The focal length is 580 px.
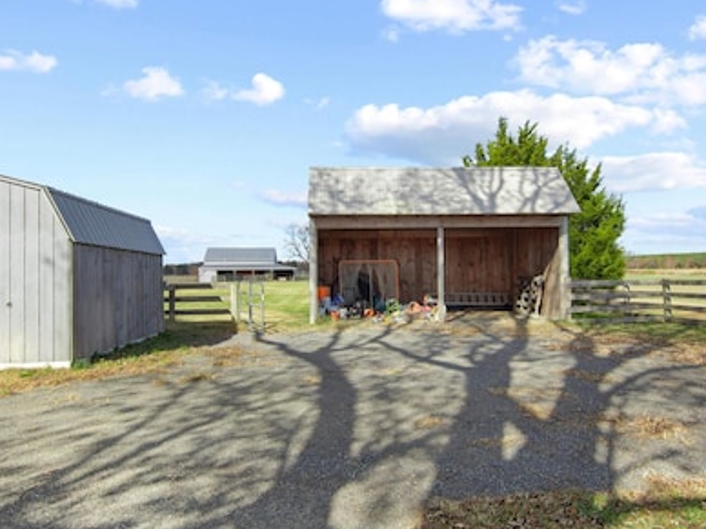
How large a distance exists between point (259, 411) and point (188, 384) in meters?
2.24

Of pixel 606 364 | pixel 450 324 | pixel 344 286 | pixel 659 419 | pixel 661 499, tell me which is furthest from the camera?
pixel 344 286

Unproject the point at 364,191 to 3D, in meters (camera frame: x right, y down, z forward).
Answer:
(0.41, -2.33, 18.43)

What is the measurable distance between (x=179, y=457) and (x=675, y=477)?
461 cm

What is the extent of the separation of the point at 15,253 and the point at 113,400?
4.35 metres

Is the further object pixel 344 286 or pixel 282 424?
pixel 344 286

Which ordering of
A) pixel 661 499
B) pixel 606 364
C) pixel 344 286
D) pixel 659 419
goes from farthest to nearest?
1. pixel 344 286
2. pixel 606 364
3. pixel 659 419
4. pixel 661 499

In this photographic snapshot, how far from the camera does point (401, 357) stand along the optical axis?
1146 cm

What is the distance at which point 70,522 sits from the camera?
175 inches

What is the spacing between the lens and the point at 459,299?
21458 millimetres

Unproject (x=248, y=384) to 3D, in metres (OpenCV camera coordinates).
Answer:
(-1.62, 1.87, 9.12)

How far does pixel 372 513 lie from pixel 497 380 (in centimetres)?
501

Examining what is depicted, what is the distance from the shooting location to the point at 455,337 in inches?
560

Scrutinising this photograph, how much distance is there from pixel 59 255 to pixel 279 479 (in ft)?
25.5

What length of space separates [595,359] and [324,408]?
5909 millimetres

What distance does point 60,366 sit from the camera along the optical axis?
10.9m

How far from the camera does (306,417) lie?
283 inches

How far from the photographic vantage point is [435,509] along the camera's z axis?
446 centimetres

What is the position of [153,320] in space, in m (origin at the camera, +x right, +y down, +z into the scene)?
(-5.43, 1.54, 16.04)

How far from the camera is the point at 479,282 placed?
21.6 metres

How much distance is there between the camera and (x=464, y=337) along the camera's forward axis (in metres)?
14.2

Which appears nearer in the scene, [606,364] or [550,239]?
[606,364]

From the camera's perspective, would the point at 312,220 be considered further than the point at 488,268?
No
